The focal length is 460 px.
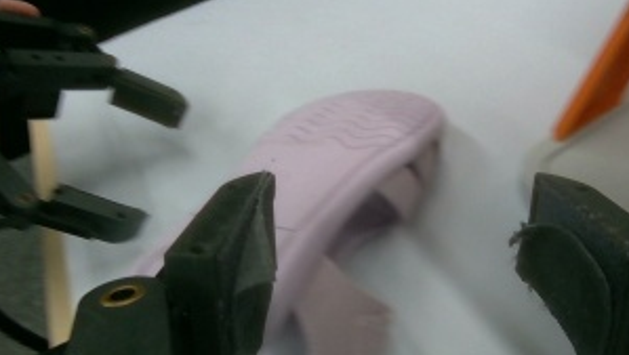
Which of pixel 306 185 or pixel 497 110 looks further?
pixel 497 110

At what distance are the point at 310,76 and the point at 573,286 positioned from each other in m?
0.255

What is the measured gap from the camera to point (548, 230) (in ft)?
0.285

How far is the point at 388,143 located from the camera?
0.175 m

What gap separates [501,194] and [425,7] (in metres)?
0.190

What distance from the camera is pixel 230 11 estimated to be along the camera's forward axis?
412mm

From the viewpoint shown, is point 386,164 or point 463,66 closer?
point 386,164

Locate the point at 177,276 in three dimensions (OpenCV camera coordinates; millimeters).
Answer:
(-20, 14, 69)

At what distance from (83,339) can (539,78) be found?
0.844 feet

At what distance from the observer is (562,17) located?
0.282 metres

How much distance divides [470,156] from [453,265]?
0.064 metres

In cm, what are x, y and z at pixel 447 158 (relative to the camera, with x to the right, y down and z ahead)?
(6.8, -1.0, 22.7)

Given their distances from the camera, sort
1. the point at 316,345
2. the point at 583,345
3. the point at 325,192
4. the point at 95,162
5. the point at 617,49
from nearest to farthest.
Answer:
the point at 583,345, the point at 316,345, the point at 325,192, the point at 617,49, the point at 95,162

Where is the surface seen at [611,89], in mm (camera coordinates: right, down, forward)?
(135, -40, 194)

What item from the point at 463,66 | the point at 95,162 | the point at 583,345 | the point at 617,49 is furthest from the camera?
the point at 95,162

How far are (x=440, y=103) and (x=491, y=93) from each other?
0.029 m

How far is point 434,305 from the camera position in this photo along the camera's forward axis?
0.177 m

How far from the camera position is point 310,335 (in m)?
0.134

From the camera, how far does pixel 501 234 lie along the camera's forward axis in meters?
0.190

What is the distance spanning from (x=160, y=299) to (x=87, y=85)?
0.729ft

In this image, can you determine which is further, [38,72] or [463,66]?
[463,66]

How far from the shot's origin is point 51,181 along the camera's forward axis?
302 millimetres

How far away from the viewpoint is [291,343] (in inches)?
7.22
